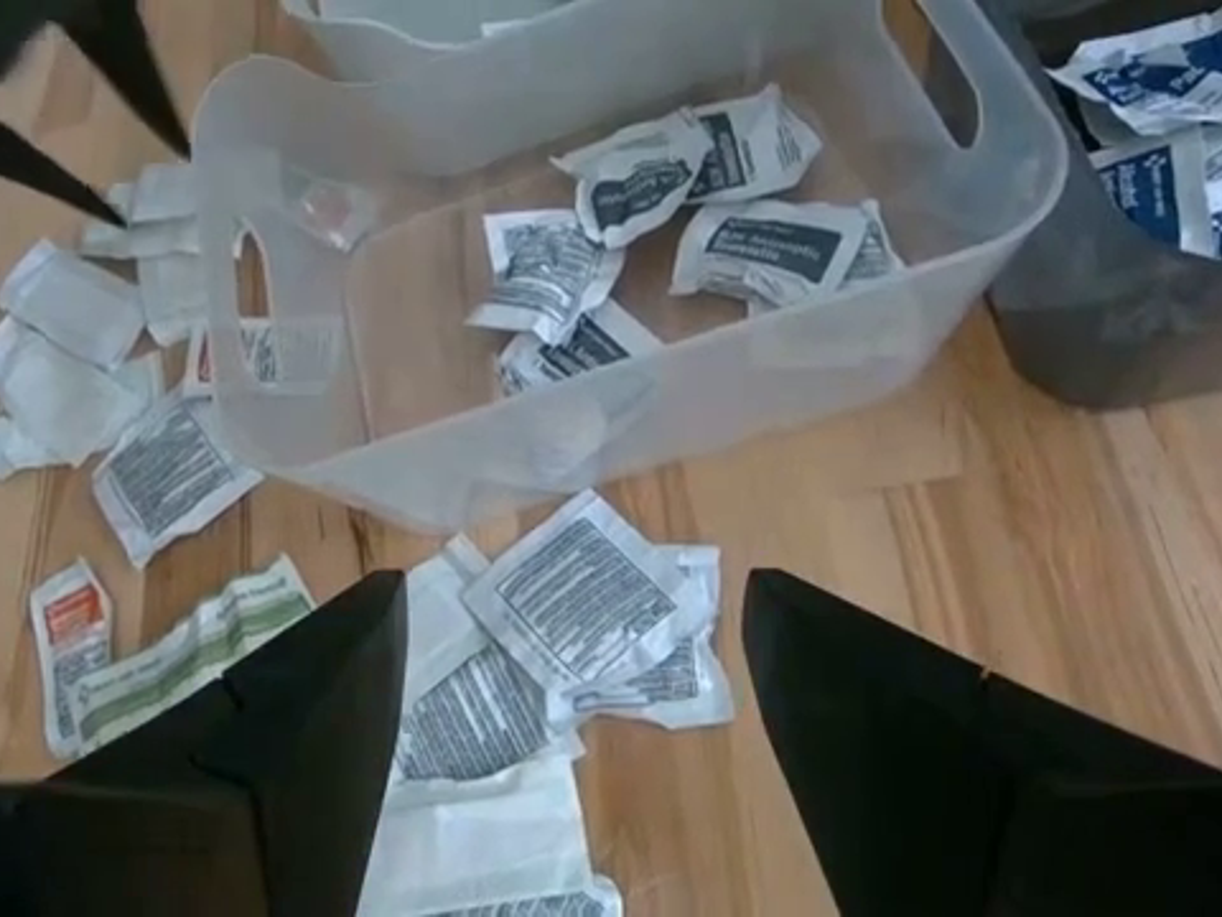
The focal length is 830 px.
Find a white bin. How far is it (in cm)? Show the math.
Pixel: (846, 345)
Edges: (213, 316), (1062, 178)
Apparent span = sqrt((1062 - 213)^2 + (316 - 178)^2) = 860 px
Actual span ≈ 19.4 cm
Distance = focal length * actual span / apparent span = 830 * 19.4 / 860 = 18.7 cm
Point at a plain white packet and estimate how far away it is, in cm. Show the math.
Pixel: (62, 294)
Edges: (51, 339), (96, 265)
Apparent span = sqrt((96 - 51)^2 + (339 - 265)^2) = 87 px
Actual span ≈ 3.5 cm
Distance = focal length * actual span / apparent span = 830 * 3.5 / 87 = 33.4 cm
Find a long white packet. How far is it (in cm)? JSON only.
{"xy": [169, 480], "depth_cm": 28.7}
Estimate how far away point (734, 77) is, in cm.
28.1
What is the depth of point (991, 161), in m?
0.190
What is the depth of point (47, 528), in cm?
29.6
